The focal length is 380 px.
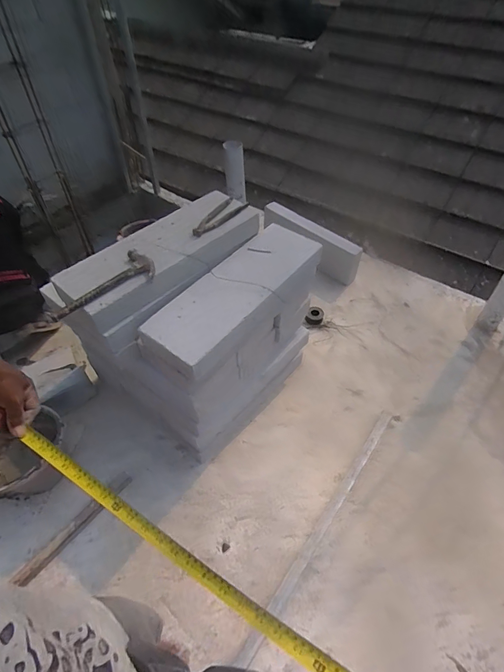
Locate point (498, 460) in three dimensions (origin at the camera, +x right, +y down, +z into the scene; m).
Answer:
(0.881, 0.446, 1.350)

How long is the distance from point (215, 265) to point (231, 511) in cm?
80.0

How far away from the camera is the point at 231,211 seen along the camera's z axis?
115.8 centimetres

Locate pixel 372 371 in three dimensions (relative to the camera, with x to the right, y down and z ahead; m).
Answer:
(0.512, 0.153, 1.608)

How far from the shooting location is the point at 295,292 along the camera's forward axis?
1.218 m

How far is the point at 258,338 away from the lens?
117.8cm

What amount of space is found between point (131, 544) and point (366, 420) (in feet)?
3.009

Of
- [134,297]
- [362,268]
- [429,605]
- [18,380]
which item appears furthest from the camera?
[362,268]

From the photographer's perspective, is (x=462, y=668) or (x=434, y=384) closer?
(x=462, y=668)

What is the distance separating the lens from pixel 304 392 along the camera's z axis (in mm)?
1533

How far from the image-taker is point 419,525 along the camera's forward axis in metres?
1.224

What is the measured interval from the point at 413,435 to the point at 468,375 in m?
0.414

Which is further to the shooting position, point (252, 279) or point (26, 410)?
point (252, 279)

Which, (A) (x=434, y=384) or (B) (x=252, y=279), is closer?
(B) (x=252, y=279)

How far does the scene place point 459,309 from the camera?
72.79 inches

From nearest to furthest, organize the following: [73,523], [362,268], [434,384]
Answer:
[73,523] < [434,384] < [362,268]

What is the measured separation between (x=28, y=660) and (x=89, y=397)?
1337 mm

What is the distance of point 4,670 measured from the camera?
0.238 metres

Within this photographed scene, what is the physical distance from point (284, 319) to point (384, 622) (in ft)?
3.039

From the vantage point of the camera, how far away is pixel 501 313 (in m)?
1.671

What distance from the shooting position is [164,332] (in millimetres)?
958

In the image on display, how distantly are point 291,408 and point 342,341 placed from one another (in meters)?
0.420

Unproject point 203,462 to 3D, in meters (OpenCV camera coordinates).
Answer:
(-0.170, 0.449, 1.338)
